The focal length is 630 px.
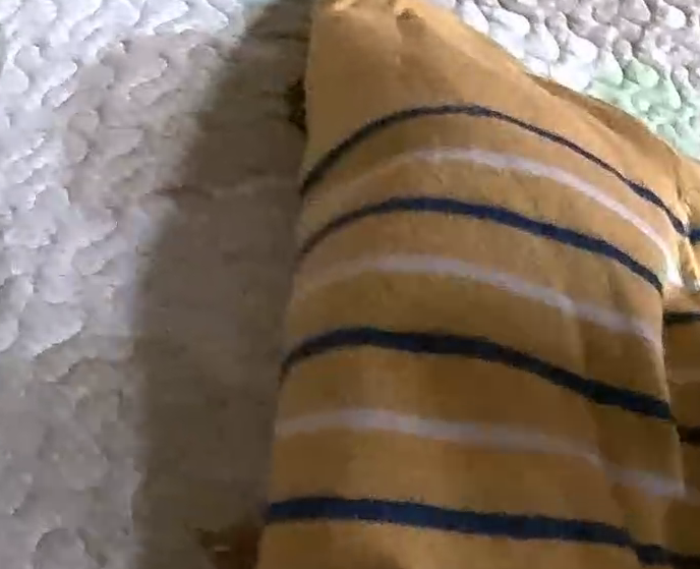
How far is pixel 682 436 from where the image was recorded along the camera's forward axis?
164 millimetres

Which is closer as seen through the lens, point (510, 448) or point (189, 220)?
point (510, 448)

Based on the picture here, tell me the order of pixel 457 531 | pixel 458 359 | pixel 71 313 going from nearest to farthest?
pixel 457 531, pixel 458 359, pixel 71 313

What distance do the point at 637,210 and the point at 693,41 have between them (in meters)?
0.227

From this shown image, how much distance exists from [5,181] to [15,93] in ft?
0.193

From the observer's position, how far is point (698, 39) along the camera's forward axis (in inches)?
13.20

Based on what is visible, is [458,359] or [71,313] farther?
[71,313]

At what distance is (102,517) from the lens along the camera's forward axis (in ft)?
0.500

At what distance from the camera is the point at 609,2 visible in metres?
0.328

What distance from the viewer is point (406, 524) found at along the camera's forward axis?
12.5 centimetres

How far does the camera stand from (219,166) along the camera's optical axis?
0.826 feet

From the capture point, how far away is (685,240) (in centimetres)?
21.5

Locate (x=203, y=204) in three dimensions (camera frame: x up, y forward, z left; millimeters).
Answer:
(33, 239, 56)

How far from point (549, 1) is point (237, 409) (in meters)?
0.293

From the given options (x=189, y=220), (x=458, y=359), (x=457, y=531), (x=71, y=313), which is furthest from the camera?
(x=189, y=220)

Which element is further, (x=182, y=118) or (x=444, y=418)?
(x=182, y=118)

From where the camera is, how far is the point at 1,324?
0.189 metres

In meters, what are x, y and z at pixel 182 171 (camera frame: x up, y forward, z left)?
(0.048, 0.247, 0.067)

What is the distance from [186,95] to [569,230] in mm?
179

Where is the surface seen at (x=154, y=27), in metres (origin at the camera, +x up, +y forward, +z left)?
(0.135, 0.289, 0.096)

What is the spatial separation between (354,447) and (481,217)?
0.077 metres

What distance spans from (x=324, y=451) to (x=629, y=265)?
4.40 inches

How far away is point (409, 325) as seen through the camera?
0.154 metres
